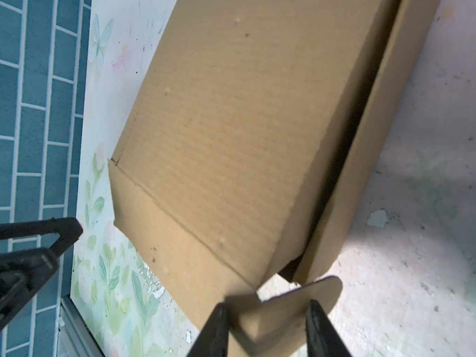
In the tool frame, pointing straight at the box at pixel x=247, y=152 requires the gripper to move up.
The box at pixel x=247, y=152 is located 0.06 meters from the end effector's fingertips.
